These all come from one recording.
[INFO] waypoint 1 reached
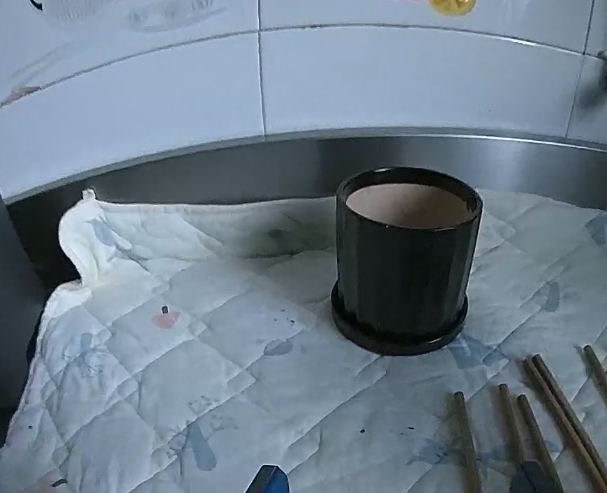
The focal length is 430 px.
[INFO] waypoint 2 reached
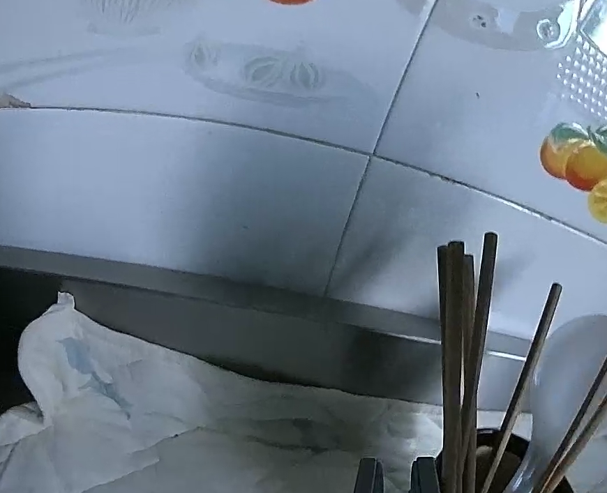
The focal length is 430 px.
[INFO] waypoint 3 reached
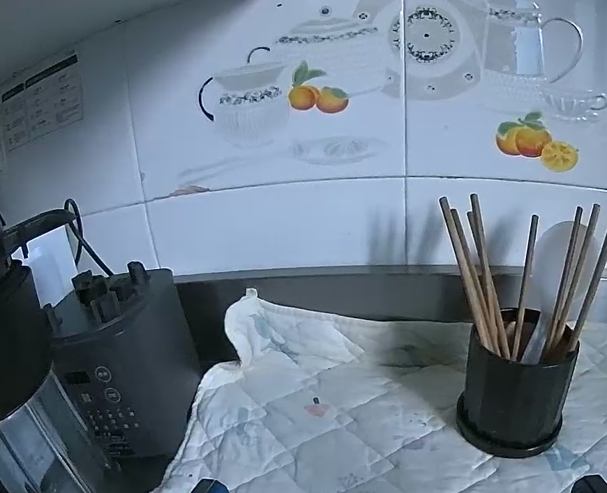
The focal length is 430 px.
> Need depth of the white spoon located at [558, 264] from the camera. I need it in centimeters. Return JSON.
{"estimate_cm": 37.8}
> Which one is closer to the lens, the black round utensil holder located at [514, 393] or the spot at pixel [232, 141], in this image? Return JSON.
{"estimate": "black round utensil holder located at [514, 393]"}
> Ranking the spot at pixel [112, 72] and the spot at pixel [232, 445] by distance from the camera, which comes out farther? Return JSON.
{"estimate": "spot at pixel [112, 72]"}
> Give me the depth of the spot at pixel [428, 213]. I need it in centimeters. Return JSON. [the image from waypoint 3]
{"estimate_cm": 48.1}
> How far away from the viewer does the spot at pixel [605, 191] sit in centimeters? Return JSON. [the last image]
{"estimate_cm": 41.9}
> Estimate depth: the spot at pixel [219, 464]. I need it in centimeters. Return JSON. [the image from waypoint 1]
{"estimate_cm": 24.8}
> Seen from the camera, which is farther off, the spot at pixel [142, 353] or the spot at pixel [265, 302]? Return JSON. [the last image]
{"estimate": "spot at pixel [265, 302]"}
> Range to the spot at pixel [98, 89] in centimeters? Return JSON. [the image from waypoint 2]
{"estimate_cm": 23.6}
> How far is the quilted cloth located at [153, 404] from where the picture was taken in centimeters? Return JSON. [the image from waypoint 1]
{"estimate_cm": 29.4}
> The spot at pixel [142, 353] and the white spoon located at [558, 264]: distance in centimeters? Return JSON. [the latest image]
{"estimate_cm": 41.9}
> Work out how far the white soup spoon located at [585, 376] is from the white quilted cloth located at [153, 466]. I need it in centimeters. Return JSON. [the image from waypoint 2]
{"estimate_cm": 30.8}
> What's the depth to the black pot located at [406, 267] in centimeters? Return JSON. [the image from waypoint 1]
{"estimate_cm": 27.4}
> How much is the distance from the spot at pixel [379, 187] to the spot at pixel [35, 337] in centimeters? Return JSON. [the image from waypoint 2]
{"estimate_cm": 24.9}
